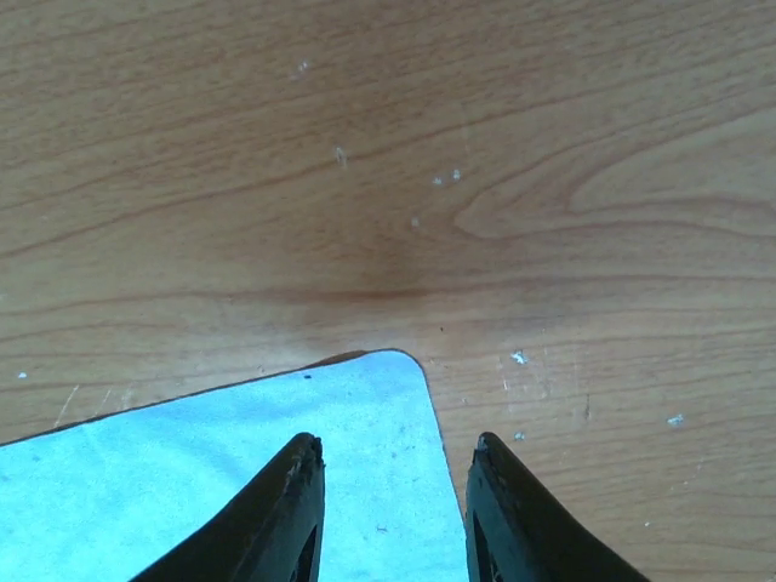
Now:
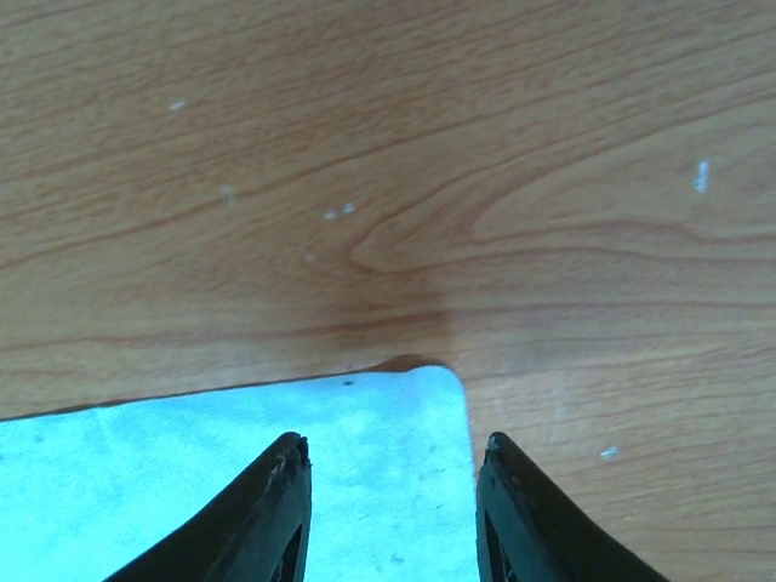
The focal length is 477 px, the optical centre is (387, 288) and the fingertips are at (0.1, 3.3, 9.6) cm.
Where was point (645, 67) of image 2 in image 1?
[751, 48]
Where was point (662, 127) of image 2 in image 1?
[759, 108]
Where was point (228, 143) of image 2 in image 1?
[347, 106]
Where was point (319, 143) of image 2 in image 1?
[434, 110]
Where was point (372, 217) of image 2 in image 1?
[478, 184]
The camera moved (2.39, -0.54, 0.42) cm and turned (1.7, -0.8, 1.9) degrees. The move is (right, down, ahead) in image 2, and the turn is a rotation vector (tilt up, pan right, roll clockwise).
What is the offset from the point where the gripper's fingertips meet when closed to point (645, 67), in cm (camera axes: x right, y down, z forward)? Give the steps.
Match in image 1: (751, 48)
Lens distortion: small
Corrected for the turn = (751, 48) rotated by (-1.7, 0.8, -1.9) degrees = (748, 51)
Disparity in x = 748 − 645 = 103 px
Pixels from centre = 748 − 387 = 361 px
Depth = (focal length × move right − pixels from centre × move ahead) ÷ disparity = (477 × 2.39 − 361 × 0.42) ÷ 103 = (1140.03 − 151.62) ÷ 103 = 988.41 ÷ 103 = 9.6 cm
Right of the camera = (x − centre x) × depth ÷ focal length = (645 − 387) × 9.6 ÷ 477 = 5.2 cm
Down from the camera = (y − centre y) × depth ÷ focal length = (67 − 288) × 9.6 ÷ 477 = -4.4 cm
Offset = (right, down, depth) − fingertips = (5.2, -4.4, 9.6) − (0.1, 3.3, 9.6) = (5.1, -7.7, 0.0) cm
Between the fingers? no
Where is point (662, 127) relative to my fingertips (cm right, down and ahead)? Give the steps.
Match in image 1: (759, 108)
Lens distortion: small
Corrected for the turn = (759, 108) rotated by (-1.7, 0.8, -1.9) degrees = (760, 110)
Disparity in x = 760 − 662 = 98 px
Pixels from centre = 760 − 387 = 373 px
Depth = (focal length × move right − pixels from centre × move ahead) ÷ disparity = (477 × 2.39 − 373 × 0.42) ÷ 98 = (1140.03 − 156.66) ÷ 98 = 983.37 ÷ 98 = 10.0 cm
Right of the camera = (x − centre x) × depth ÷ focal length = (662 − 387) × 10.0 ÷ 477 = 5.8 cm
Down from the camera = (y − centre y) × depth ÷ focal length = (127 − 288) × 10.0 ÷ 477 = -3.4 cm
Offset = (right, down, depth) − fingertips = (5.8, -3.4, 10.0) − (0.1, 3.3, 9.6) = (5.7, -6.7, 0.4) cm
Between the fingers? no
